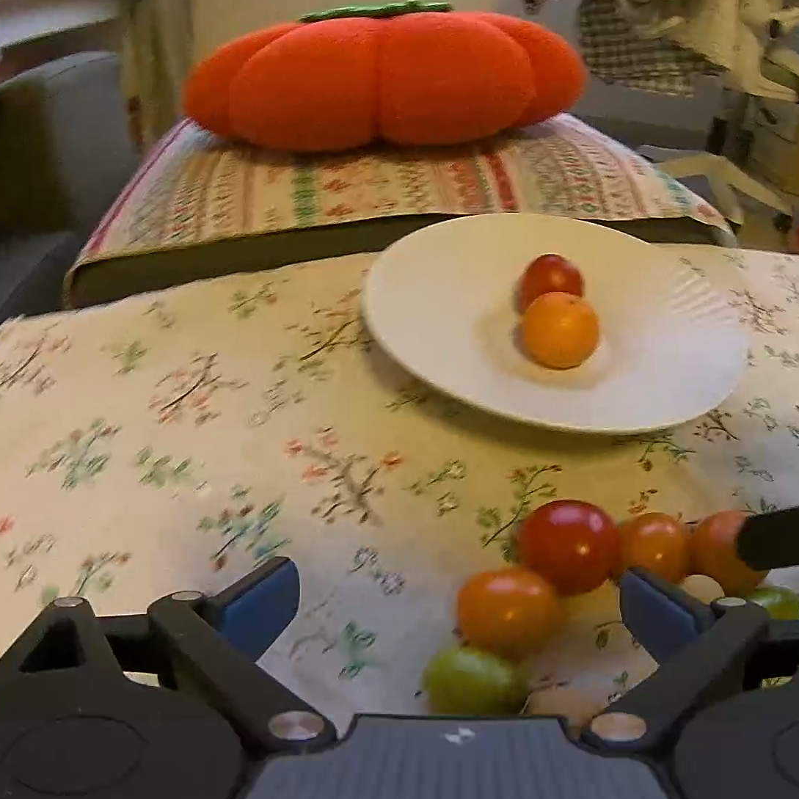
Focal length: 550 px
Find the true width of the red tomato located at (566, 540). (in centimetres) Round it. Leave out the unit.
4
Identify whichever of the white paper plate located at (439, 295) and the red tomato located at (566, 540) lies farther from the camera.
white paper plate
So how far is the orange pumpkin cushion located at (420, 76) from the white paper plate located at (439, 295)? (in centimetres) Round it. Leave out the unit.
17
